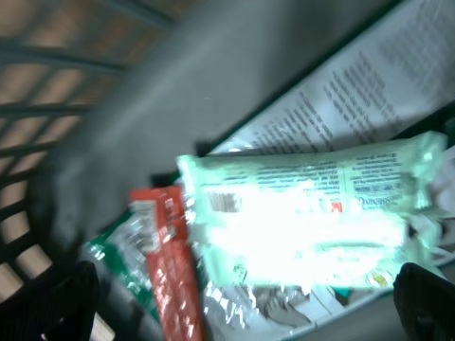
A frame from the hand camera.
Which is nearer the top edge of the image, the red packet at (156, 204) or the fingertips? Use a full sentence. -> The red packet at (156, 204) is closer to the top edge than the fingertips.
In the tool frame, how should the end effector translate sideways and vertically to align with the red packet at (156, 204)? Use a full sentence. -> To line the gripper up with the red packet at (156, 204) in its own frame, it should move 55 millimetres to the left and 34 millimetres down.
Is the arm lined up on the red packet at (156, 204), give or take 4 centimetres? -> No
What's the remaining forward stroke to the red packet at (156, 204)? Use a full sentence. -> Along the tool axis, the red packet at (156, 204) sits beyond the tool tip by 97 millimetres.
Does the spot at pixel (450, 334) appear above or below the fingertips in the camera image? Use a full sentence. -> In the camera image, the spot at pixel (450, 334) is below the fingertips.
